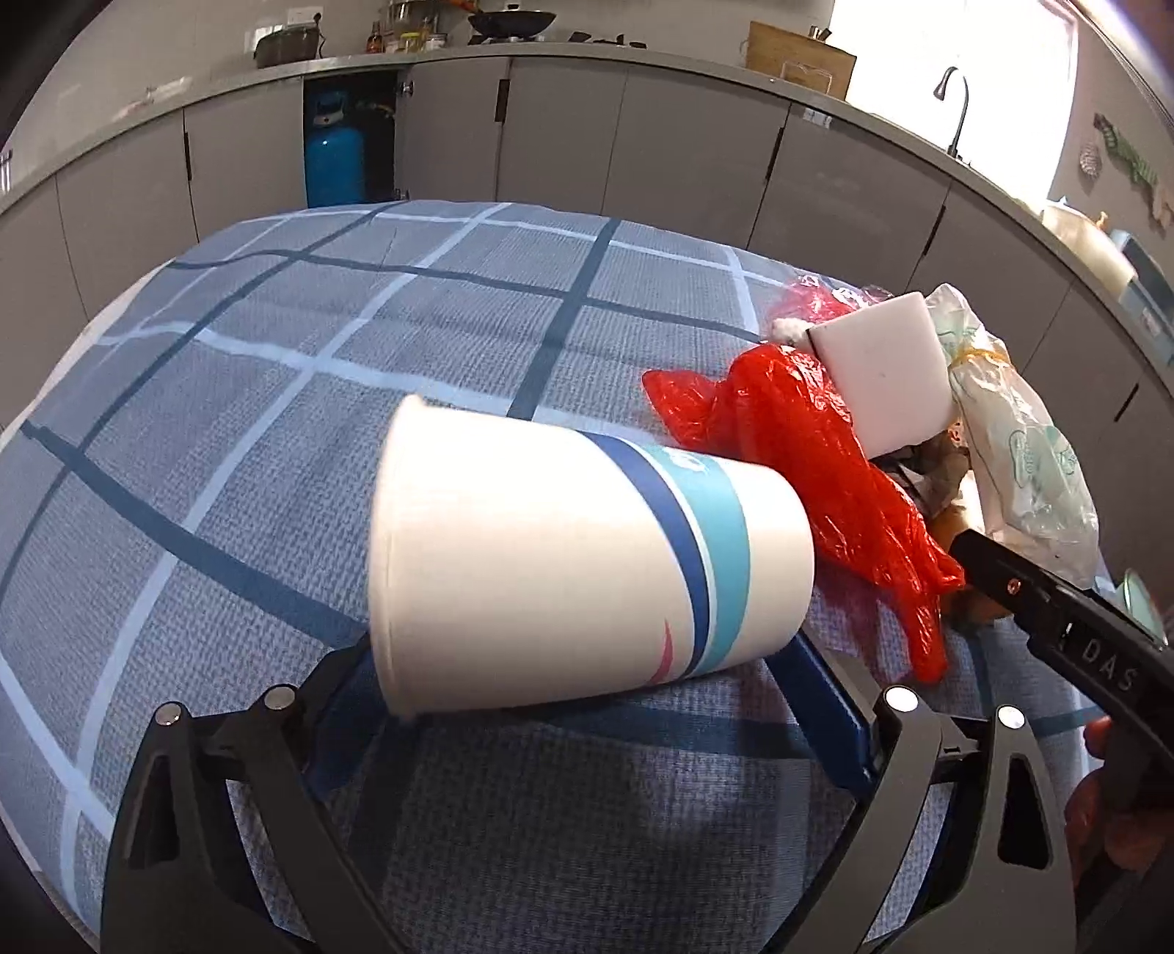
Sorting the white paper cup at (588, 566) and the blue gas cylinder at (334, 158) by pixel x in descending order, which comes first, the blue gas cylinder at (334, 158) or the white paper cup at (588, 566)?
the white paper cup
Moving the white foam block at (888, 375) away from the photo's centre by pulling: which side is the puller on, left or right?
right
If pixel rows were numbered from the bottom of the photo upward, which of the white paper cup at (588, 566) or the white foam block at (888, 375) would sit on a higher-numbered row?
the white foam block
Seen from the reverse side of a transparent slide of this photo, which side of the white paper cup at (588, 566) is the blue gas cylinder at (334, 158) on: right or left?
right
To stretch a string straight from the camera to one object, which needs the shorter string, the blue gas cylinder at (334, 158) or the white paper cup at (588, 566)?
the white paper cup
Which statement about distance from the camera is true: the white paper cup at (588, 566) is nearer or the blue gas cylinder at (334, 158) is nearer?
the white paper cup is nearer
